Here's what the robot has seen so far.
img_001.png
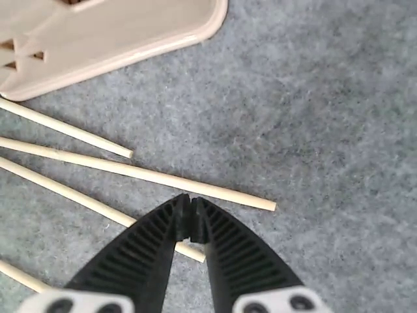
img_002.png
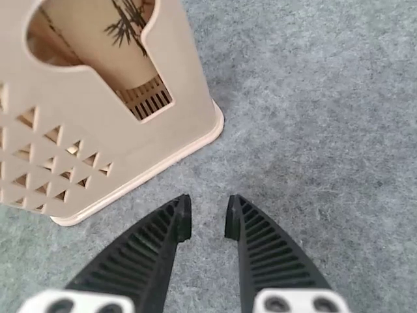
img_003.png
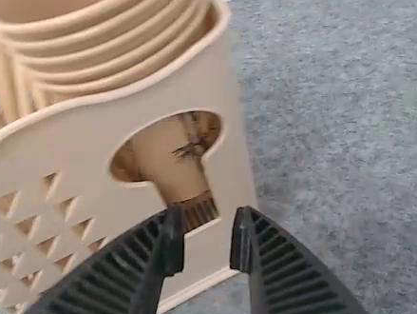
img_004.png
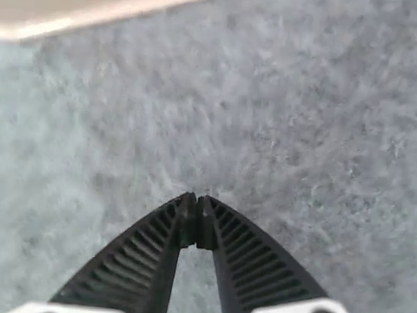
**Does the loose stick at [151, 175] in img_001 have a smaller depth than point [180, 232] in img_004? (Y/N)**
N

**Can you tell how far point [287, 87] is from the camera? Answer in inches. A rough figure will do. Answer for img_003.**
13

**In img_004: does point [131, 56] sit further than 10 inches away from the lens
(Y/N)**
N

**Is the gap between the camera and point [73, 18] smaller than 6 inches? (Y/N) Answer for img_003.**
Y

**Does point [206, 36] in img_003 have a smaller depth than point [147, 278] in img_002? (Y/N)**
N

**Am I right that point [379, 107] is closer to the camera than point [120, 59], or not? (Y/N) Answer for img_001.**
Y

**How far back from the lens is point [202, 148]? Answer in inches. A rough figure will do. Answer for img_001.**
6

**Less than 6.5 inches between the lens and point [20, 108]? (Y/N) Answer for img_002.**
Y

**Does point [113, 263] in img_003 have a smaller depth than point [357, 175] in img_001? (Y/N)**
Y

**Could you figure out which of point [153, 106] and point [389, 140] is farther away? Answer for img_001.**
point [153, 106]

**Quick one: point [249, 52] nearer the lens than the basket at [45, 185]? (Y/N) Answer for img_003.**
N

